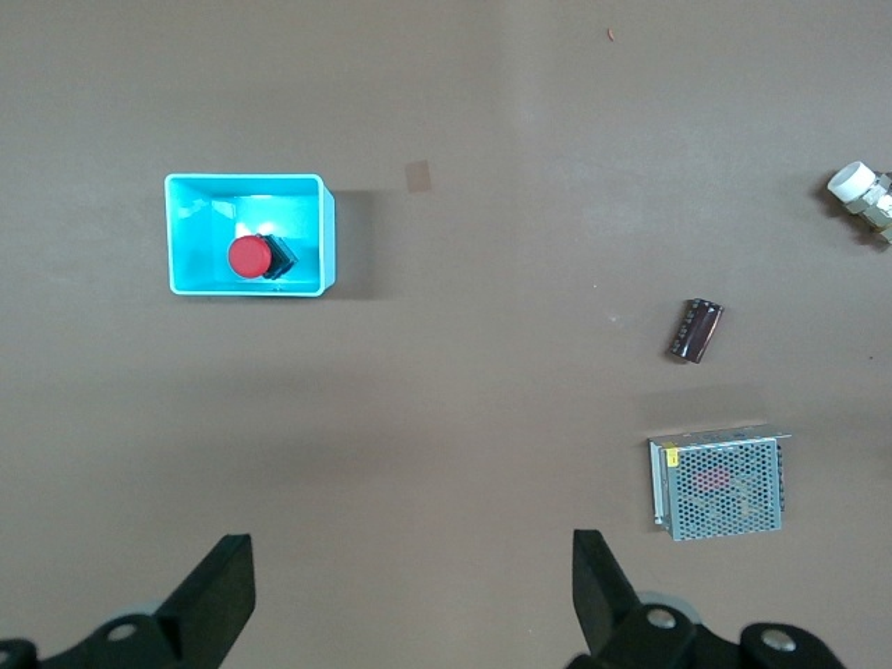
Prompt: In which direction, left or right, would the shallow cyan plastic tray at (215, 209) need to slide to be horizontally centred in this wrist-camera image?
Response: right

Prompt: Looking at this image, is the red cap at (248, 251) narrow enough for a gripper whose fingers open to 0.021 m?
Response: no

Prompt: Relative to the red cap at (248, 251), how far left/right, up/down and forward/back is the shallow cyan plastic tray at (215, 209), using the camera's directions?
Response: left by 0.060 m, up by 0.054 m and forward by 0.069 m

